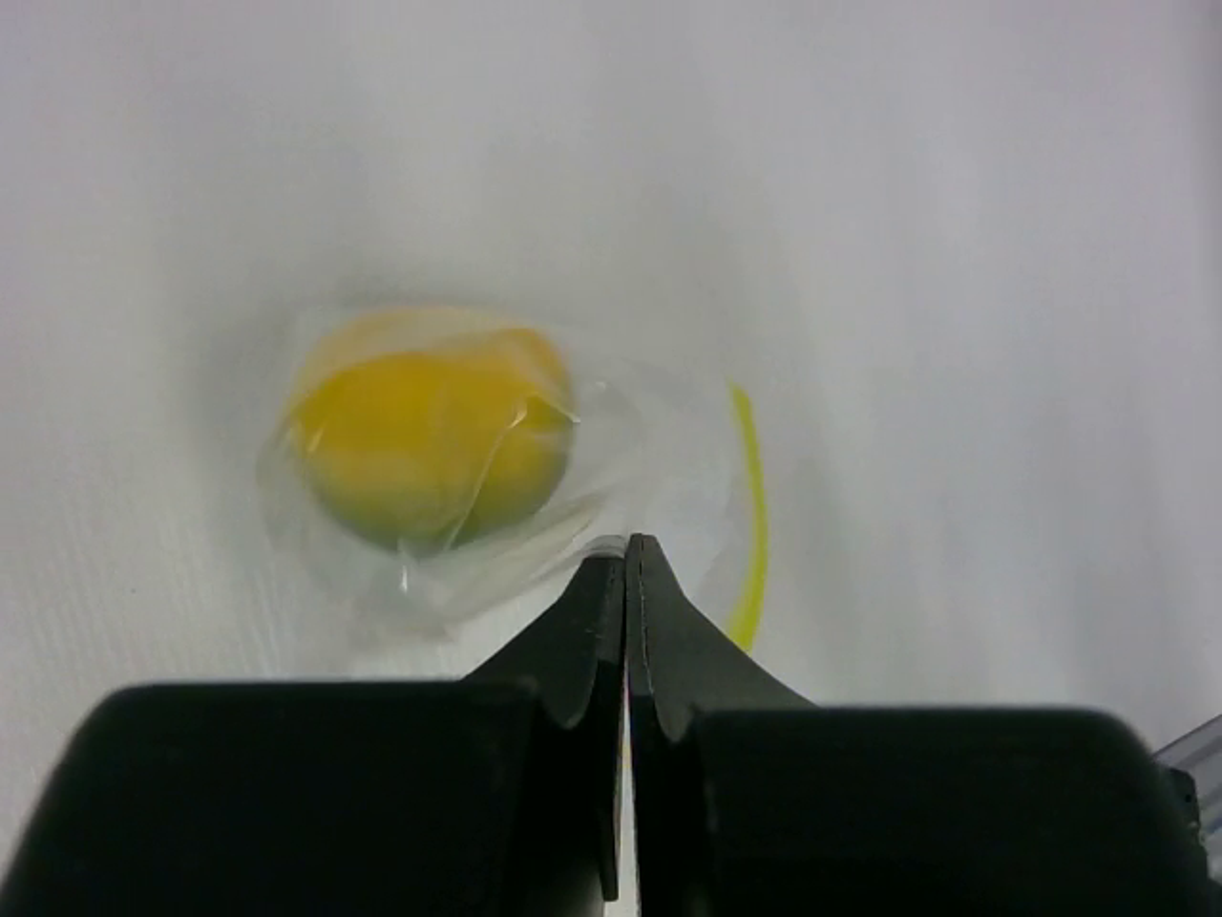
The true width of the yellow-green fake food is 0.095m.
